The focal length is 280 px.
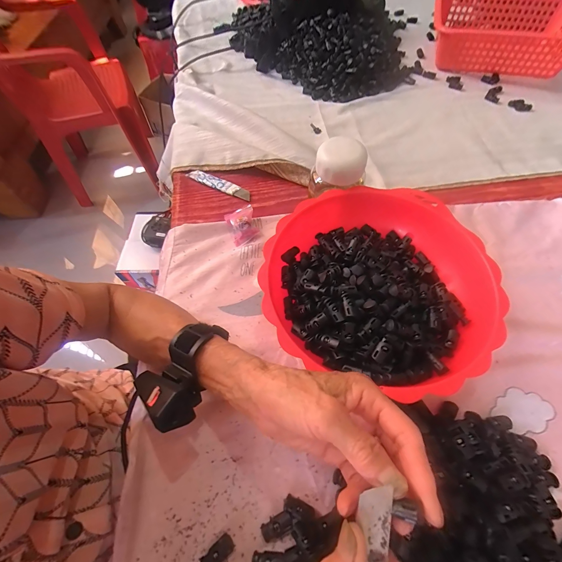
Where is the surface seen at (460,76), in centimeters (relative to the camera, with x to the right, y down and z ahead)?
(38.9, -44.2, 59.5)

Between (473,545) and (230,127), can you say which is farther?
(230,127)

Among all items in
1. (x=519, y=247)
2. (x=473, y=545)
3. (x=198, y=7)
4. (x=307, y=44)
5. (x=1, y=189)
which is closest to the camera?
(x=473, y=545)

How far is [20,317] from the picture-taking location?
8.19 inches

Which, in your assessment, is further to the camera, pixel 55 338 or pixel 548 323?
pixel 548 323

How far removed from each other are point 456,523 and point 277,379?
182 mm

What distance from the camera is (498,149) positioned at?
0.492 m

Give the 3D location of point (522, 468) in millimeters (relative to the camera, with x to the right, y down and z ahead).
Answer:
(220, 170, 250)

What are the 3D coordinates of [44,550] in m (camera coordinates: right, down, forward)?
(-0.200, 0.228, 0.233)

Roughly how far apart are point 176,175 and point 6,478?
416 mm

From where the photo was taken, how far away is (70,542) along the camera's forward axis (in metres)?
0.261

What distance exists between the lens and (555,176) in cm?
45.7

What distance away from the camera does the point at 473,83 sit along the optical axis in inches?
23.18

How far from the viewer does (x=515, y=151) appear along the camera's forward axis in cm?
49.4

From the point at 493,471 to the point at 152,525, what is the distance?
1.009 ft

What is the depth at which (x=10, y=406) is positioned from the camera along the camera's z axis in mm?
215

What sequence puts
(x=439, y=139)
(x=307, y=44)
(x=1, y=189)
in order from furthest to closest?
(x=1, y=189) → (x=307, y=44) → (x=439, y=139)

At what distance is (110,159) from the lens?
3.999ft

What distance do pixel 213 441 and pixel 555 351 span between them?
39.7 centimetres

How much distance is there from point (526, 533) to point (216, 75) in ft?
2.706

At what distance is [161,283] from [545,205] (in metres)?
0.574

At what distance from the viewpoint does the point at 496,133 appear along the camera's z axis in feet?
1.682

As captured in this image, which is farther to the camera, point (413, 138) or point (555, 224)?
point (413, 138)
